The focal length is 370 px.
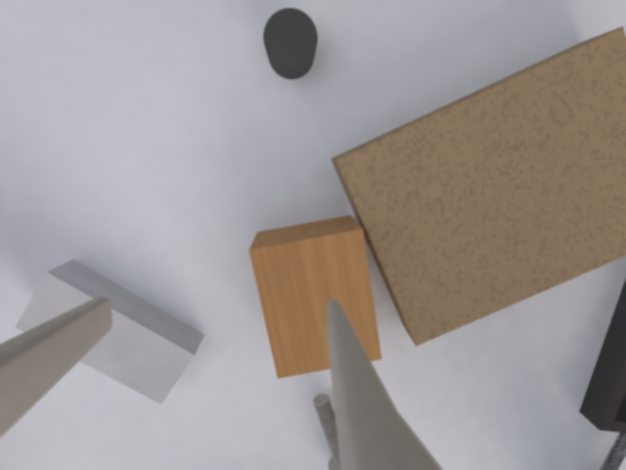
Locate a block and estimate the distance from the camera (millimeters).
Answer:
(306,287), 171 millimeters

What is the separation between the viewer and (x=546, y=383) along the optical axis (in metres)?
0.233

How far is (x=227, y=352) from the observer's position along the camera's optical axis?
219 millimetres

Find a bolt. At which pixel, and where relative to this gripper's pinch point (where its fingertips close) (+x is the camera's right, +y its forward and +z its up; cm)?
[328, 428], offset (3.8, 10.0, -8.8)

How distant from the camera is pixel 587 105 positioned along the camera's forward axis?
17.2cm

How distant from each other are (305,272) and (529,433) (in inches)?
7.73

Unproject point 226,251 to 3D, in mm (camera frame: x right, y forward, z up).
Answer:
(-48, 205, -9)

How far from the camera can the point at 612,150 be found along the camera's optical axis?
0.177 metres

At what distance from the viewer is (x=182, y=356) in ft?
0.634

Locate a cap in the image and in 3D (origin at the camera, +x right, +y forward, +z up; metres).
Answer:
(290, 42), at (-0.009, 0.157, 0.082)

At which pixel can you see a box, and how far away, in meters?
[498, 189], 0.179 meters

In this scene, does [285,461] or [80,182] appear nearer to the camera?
[80,182]

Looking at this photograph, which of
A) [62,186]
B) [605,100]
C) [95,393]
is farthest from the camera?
[95,393]

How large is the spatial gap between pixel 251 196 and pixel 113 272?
0.088m

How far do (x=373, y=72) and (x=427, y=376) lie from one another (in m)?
0.179

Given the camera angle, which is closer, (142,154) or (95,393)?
(142,154)

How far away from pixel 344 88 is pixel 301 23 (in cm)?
4.2

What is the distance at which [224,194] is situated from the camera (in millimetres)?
198

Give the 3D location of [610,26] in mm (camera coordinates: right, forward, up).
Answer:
(152, 189, 106)

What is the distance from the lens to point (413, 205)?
0.178 meters

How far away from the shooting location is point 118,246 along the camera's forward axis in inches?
7.93
